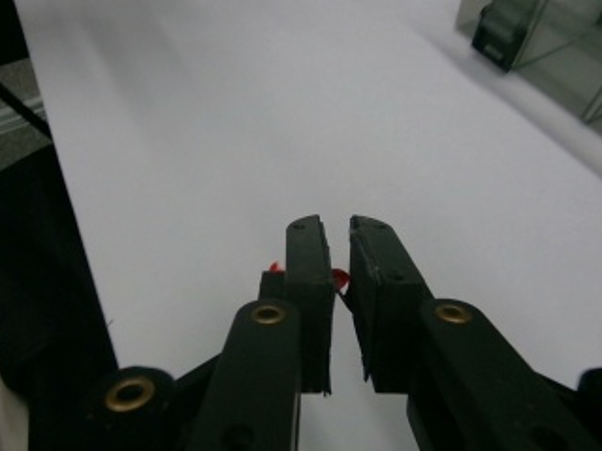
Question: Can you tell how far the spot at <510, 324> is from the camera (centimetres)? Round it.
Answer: 15 centimetres

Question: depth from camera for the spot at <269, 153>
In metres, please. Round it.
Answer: 0.20 metres

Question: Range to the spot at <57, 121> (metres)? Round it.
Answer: 0.22 metres

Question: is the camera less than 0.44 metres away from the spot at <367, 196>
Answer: yes

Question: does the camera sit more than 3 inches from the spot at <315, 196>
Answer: yes

